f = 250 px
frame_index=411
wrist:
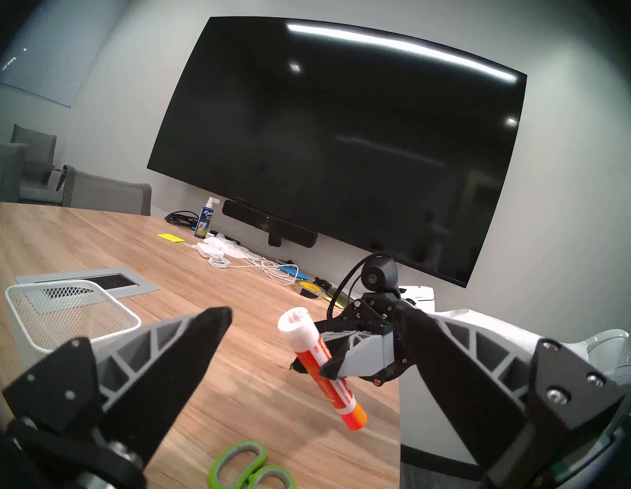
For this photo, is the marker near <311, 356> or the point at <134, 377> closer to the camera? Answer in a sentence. In the comparison between the marker near <311, 356> and the point at <134, 377>, the closer to the camera is the point at <134, 377>.
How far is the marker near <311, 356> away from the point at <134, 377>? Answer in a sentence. A string stretched from the marker near <311, 356> to the point at <134, 377> would measure 0.097 meters.
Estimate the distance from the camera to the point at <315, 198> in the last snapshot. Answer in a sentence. The photo places the point at <315, 198> in the last snapshot at a depth of 1.059 meters.
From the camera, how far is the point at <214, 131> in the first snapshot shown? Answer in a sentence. The point at <214, 131> in the first snapshot shown sits 1.166 meters from the camera.
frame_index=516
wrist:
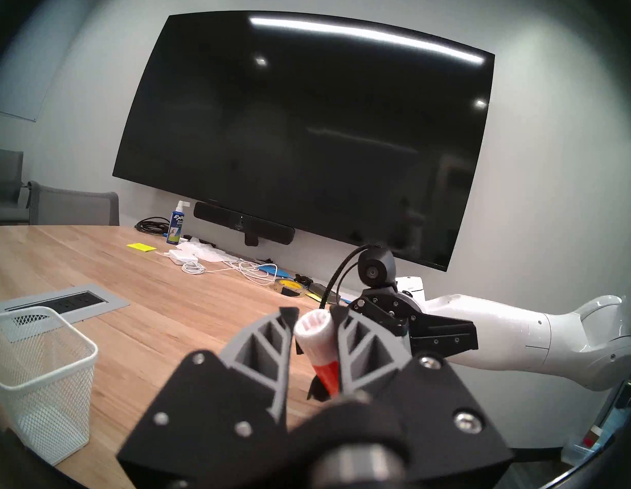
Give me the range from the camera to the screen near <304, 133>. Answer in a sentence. The screen near <304, 133> appears at a camera distance of 1.007 meters.
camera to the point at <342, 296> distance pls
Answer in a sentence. From the lens, the point at <342, 296> is about 0.952 meters away.
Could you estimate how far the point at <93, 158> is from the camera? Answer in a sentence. The estimated depth of the point at <93, 158> from the camera is 1.295 meters.
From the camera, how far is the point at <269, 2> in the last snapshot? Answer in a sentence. The z-distance from the camera to the point at <269, 2> in the last snapshot is 1.111 meters.
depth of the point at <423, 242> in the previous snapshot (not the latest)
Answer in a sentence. The point at <423, 242> in the previous snapshot (not the latest) appears at a camera distance of 0.958 meters.
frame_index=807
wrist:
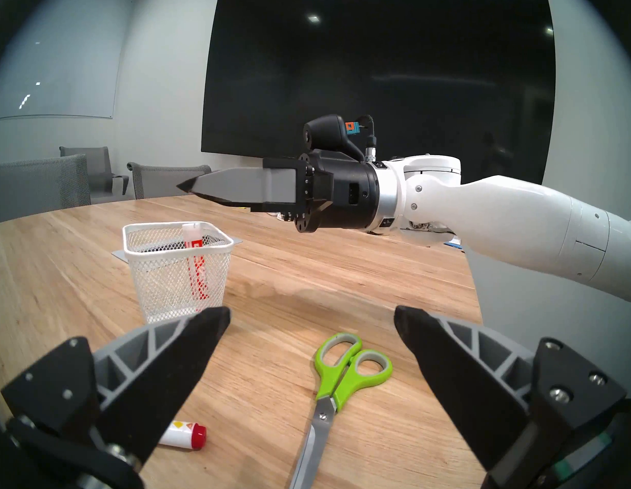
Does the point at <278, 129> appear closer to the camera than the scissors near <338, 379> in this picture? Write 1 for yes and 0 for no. 0
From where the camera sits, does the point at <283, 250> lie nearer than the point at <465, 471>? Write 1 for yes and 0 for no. 0
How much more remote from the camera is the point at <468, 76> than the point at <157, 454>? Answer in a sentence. Along the optical axis, the point at <468, 76> is offset behind the point at <157, 454> by 0.660 meters.
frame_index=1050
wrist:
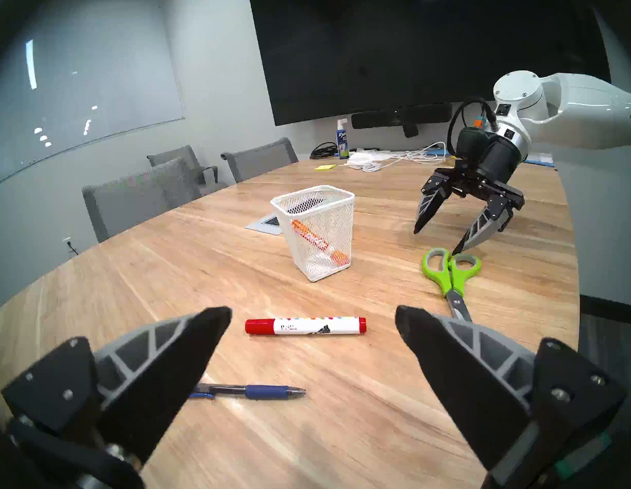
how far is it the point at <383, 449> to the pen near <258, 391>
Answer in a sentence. As the crow flies, the point at <383, 449> to the pen near <258, 391> is 0.112 meters.
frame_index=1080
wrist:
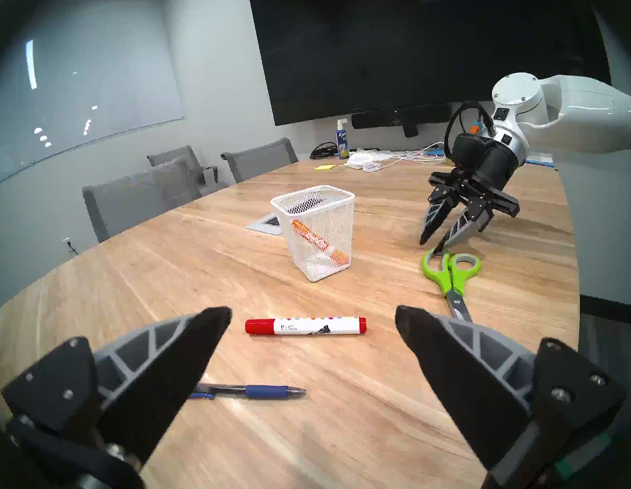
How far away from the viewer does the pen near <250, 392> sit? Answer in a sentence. The camera depth at the pen near <250, 392> is 0.209 meters.
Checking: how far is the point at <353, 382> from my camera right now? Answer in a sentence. Seen from the camera, the point at <353, 382> lies at a depth of 0.215 meters.
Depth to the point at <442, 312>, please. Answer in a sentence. From the lens, the point at <442, 312> is about 0.267 meters away.
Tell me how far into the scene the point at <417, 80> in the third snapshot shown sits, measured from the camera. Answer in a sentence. From the lens, the point at <417, 80> in the third snapshot shown is about 0.878 meters away.
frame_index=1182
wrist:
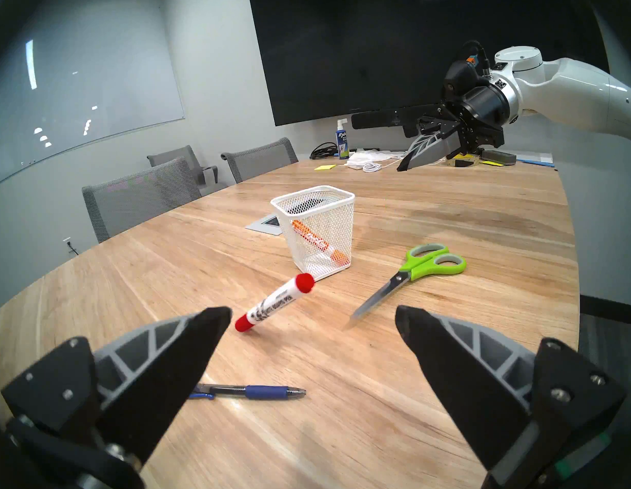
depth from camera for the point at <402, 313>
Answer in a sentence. From where the picture was taken, the point at <402, 313> is about 0.107 meters away.
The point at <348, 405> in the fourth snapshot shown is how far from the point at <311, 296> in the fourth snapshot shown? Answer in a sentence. The Euclidean distance from the point at <311, 296> in the fourth snapshot shown to the point at <348, 405> in the fourth snapshot shown measures 0.151 meters.
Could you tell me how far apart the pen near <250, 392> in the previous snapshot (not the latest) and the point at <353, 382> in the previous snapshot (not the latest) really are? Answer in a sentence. Measured in 3D, the distance from the pen near <250, 392> in the previous snapshot (not the latest) to the point at <353, 382> in the previous snapshot (not the latest) is 0.092 meters.
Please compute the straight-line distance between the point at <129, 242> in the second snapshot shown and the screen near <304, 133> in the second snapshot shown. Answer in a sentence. Between the point at <129, 242> in the second snapshot shown and the screen near <304, 133> in the second snapshot shown, the distance is 0.802 meters.
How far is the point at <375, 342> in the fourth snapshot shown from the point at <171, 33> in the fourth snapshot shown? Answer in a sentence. The distance of the point at <375, 342> in the fourth snapshot shown from the point at <171, 33> in the fourth snapshot shown is about 3.004 meters.
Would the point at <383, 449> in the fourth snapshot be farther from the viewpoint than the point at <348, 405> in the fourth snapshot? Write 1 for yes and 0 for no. 0
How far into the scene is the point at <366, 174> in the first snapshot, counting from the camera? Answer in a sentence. The camera is separated from the point at <366, 174> in the first snapshot by 1.010 meters.
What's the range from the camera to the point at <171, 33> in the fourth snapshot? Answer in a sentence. Relative to the camera, the point at <171, 33> in the fourth snapshot sits at a depth of 1.899 meters.
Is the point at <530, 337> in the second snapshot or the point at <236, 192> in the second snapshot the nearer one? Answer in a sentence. Between the point at <530, 337> in the second snapshot and the point at <236, 192> in the second snapshot, the one more in the foreground is the point at <530, 337> in the second snapshot.
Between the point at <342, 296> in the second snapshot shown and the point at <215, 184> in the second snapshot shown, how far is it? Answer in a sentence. The distance separating the point at <215, 184> in the second snapshot shown and the point at <342, 296> in the second snapshot shown is roughly 0.723 meters.
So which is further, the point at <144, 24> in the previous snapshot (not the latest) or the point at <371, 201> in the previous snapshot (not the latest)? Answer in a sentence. Comparing how far the point at <144, 24> in the previous snapshot (not the latest) and the point at <371, 201> in the previous snapshot (not the latest) are from the camera, the farther is the point at <144, 24> in the previous snapshot (not the latest).
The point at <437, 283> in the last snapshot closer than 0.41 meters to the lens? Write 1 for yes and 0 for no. 1
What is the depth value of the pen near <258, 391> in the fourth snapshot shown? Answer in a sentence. Measured from the camera, the pen near <258, 391> in the fourth snapshot shown is 0.209 meters away.
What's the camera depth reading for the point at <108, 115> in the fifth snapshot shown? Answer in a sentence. The distance from the camera to the point at <108, 115> in the fifth snapshot shown is 1.811 meters.
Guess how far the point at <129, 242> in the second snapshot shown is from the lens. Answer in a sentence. The distance from the camera to the point at <129, 242> in the second snapshot shown is 0.850 meters.
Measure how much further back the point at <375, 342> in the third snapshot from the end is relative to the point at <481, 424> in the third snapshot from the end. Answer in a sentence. The depth of the point at <375, 342> in the third snapshot from the end exceeds that of the point at <481, 424> in the third snapshot from the end by 0.191 meters.
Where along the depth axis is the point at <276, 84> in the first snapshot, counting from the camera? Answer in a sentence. In camera coordinates, the point at <276, 84> in the first snapshot has a depth of 1.098 meters.
